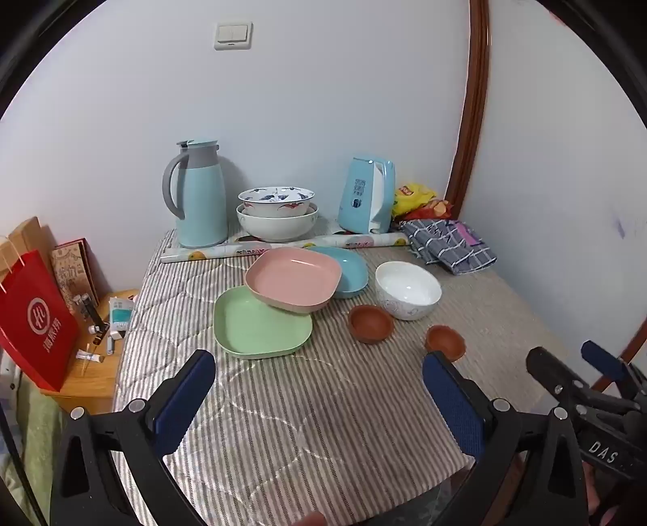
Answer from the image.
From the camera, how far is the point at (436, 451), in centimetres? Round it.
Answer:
About 23 cm.
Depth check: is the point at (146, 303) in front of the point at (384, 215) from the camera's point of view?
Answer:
Yes.
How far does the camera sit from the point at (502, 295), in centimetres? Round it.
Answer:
About 52 cm.
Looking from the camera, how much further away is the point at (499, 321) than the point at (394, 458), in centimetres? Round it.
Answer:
About 21 cm.
